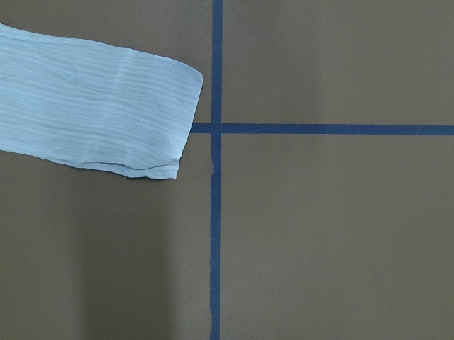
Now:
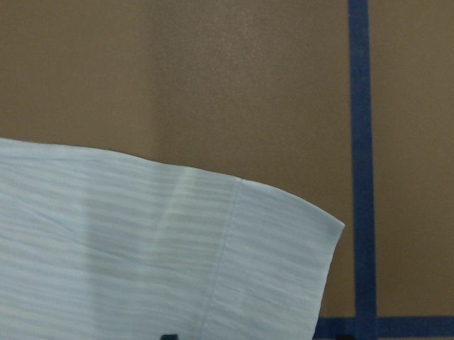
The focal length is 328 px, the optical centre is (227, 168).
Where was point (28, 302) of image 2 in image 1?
[54, 112]
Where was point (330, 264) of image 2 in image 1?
[199, 97]
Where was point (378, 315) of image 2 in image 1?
[222, 122]
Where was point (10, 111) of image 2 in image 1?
[41, 20]
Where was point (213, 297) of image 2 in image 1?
[143, 111]
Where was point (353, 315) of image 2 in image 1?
[210, 122]
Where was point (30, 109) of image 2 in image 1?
[52, 19]
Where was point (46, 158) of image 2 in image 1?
[61, 43]
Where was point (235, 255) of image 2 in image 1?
[154, 92]
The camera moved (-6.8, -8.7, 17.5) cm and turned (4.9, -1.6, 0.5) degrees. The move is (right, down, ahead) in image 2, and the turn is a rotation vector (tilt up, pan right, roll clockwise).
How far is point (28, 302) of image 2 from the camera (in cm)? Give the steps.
In image 1: (54, 112)
Lens distortion: small
With the camera's turn undone = (54, 112) rotated by (-4.9, 1.6, -0.5) degrees = (67, 143)
Disparity in y = 143 - 302 = -159 px
Pixels from centre = 143 - 168 = -25 px
Depth = (focal length * move down - pixels from centre * move ahead) / disparity = (328 * (-8.7) - (-25) * 17.5) / (-159) = (-2853.6 - (-437.5)) / (-159) = -2416.1 / (-159) = 15.2 cm
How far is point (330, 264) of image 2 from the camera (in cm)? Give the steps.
In image 1: (199, 97)
Lens distortion: small
With the camera's turn undone = (199, 97) rotated by (-4.9, 1.6, -0.5) degrees = (208, 126)
Disparity in y = 126 - 264 = -138 px
Pixels from centre = 126 - 168 = -42 px
Depth = (focal length * move down - pixels from centre * move ahead) / disparity = (328 * (-8.7) - (-42) * 17.5) / (-138) = (-2853.6 - (-735)) / (-138) = -2118.6 / (-138) = 15.4 cm
